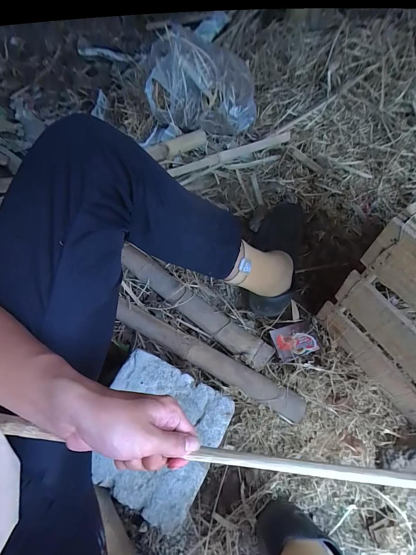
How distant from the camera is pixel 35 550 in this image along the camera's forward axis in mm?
261

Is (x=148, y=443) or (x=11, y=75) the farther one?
(x=11, y=75)

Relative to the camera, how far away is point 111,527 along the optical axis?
1.357 ft

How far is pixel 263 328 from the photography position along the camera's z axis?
59.4 cm

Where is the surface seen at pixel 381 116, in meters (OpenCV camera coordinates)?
(0.497, -0.458, 0.816)

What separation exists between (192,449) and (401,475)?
20.9 centimetres

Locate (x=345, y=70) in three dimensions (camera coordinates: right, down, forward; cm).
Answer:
(42.6, -64.3, 88.7)

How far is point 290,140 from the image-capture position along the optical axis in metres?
0.83

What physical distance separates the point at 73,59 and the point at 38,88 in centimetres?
16.2

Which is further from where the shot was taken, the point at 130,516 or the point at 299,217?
the point at 299,217

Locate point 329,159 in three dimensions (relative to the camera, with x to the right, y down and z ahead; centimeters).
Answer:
(32.6, -31.6, 76.4)

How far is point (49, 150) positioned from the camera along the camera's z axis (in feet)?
1.12

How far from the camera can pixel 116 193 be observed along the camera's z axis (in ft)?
1.15

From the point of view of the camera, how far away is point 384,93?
849 millimetres

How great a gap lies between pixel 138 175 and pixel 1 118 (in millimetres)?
758

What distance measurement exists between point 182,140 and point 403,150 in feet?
1.99

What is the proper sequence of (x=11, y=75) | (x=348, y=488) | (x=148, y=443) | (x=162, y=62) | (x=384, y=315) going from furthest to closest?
1. (x=11, y=75)
2. (x=162, y=62)
3. (x=348, y=488)
4. (x=384, y=315)
5. (x=148, y=443)

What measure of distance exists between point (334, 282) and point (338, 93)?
634mm

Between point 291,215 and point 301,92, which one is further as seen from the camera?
point 301,92

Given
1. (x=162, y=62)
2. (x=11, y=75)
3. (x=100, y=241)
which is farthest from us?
(x=11, y=75)

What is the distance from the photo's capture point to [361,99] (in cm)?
86.6

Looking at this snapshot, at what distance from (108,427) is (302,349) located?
1.379 feet

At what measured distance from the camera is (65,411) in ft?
0.81
